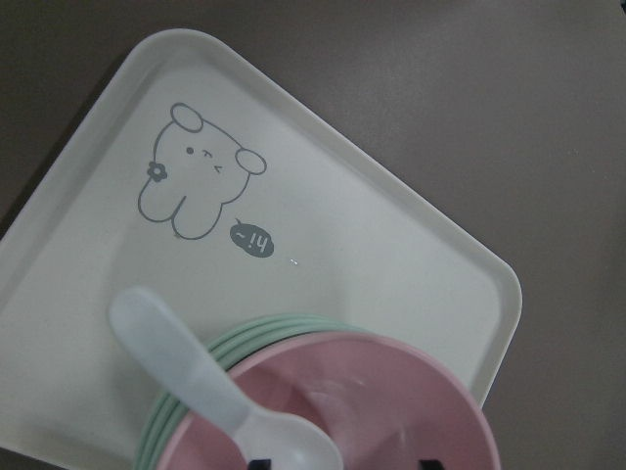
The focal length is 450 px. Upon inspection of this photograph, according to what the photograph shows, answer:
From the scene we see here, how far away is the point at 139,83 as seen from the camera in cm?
23.1

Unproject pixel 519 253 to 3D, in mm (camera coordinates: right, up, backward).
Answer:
(159, -12, -351)

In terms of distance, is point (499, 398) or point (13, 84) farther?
point (499, 398)

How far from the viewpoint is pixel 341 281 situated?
285 mm

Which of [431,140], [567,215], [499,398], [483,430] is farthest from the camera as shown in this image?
[567,215]

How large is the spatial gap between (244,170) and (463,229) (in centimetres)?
16.5

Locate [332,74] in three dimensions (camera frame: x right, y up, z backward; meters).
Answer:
(0.011, 0.101, -0.281)

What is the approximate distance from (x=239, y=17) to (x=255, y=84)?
0.129 ft

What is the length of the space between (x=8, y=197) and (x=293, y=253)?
0.147 meters

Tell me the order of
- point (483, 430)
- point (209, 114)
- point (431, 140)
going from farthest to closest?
point (431, 140) → point (209, 114) → point (483, 430)

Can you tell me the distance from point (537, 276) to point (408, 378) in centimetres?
19.9

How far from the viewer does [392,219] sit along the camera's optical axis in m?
0.300

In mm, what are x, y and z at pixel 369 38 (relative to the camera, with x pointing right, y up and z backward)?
(36, 127, -292)

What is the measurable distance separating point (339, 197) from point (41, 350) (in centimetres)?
17.9

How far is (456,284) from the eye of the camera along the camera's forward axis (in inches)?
12.74

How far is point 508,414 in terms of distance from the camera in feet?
1.146

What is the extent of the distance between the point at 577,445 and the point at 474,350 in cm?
15.1

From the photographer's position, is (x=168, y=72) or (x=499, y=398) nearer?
(x=168, y=72)

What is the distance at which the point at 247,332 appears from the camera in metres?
0.203

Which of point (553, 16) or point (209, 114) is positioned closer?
point (209, 114)

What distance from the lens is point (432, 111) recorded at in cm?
31.4

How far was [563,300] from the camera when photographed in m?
0.373

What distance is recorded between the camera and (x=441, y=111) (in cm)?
31.7
